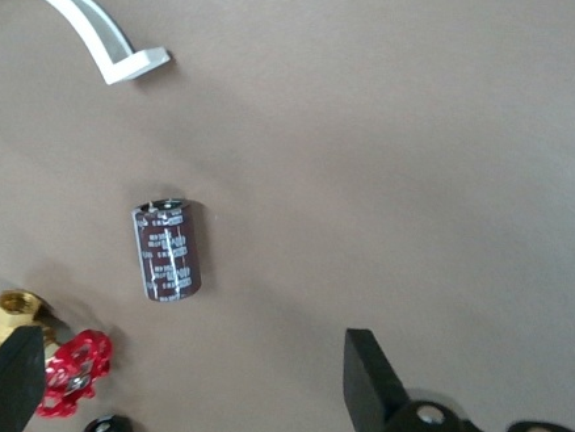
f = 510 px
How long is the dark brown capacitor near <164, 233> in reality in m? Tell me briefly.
The actual length of the dark brown capacitor near <164, 233> is close to 0.050 metres.
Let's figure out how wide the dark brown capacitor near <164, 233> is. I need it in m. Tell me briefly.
Edge to edge, the dark brown capacitor near <164, 233> spans 0.029 metres.
